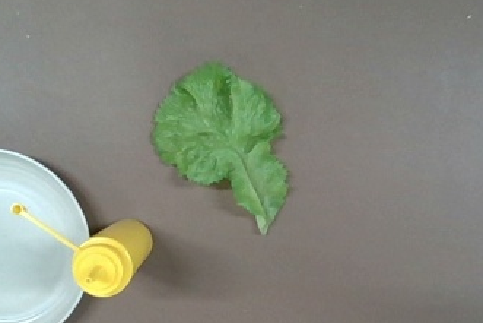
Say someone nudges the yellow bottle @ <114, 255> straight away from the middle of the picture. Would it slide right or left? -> Left.
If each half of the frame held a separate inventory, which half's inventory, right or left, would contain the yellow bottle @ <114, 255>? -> Left.
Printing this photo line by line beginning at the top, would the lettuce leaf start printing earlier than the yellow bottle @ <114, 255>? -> Yes.
